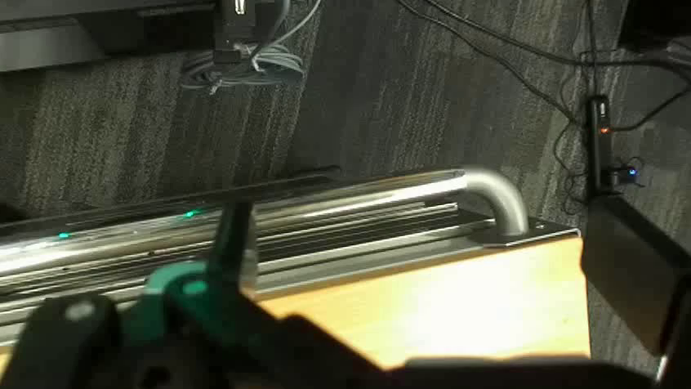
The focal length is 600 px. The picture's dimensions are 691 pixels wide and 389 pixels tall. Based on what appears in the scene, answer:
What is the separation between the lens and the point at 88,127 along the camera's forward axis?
1.016m

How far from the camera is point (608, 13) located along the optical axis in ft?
4.004

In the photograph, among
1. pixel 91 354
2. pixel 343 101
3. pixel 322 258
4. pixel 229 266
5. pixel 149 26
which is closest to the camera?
pixel 91 354

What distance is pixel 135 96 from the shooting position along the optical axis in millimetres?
1027

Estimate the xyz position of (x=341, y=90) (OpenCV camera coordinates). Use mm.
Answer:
(-7, -193, 1109)

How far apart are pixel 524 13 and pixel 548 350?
2.955 ft

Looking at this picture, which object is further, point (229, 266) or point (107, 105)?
point (107, 105)

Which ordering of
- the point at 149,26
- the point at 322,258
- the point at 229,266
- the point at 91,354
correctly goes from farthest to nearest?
the point at 149,26 > the point at 322,258 > the point at 229,266 > the point at 91,354

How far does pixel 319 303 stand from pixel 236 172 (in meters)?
0.731

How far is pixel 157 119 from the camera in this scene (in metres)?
1.041

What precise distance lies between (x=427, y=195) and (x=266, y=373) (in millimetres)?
335

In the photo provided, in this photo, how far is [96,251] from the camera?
0.360 metres

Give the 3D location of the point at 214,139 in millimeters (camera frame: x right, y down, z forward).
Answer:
(-235, -99, 1068)

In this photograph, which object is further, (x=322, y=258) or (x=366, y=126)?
(x=366, y=126)

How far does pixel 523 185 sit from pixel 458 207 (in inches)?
31.36

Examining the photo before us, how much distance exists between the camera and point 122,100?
102.4 centimetres

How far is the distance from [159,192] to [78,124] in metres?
0.176

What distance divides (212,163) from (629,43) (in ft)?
2.840

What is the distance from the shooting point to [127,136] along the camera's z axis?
3.389ft

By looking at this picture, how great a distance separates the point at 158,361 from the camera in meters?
0.101

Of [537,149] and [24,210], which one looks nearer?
[24,210]

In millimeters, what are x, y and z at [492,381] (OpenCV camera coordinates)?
(22, 28, 89)

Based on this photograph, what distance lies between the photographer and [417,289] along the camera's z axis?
40.1 centimetres
